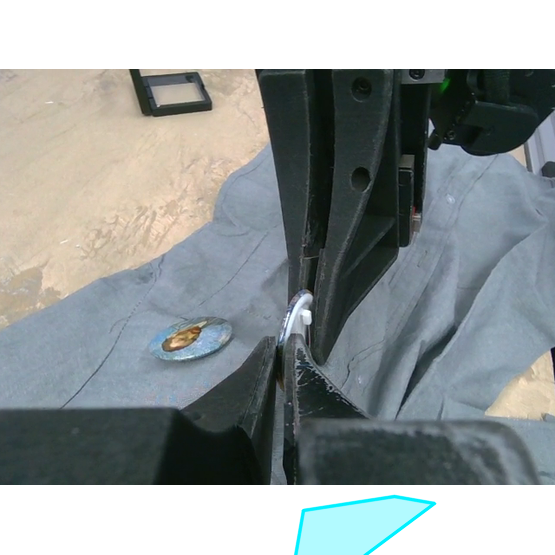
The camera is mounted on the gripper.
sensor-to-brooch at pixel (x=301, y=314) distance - 15.7cm
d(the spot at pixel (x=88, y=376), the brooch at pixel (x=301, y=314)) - 18.5cm
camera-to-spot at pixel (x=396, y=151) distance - 15.3cm
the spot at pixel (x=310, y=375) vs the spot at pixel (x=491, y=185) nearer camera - the spot at pixel (x=310, y=375)
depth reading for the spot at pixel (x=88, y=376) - 26.5cm
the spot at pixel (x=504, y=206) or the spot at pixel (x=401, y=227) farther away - the spot at pixel (x=504, y=206)
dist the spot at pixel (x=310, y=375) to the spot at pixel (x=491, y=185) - 40.7cm
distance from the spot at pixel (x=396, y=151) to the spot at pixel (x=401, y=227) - 4.8cm
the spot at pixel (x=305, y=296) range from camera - 15.9cm
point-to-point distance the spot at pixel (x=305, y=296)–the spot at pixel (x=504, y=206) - 34.1cm
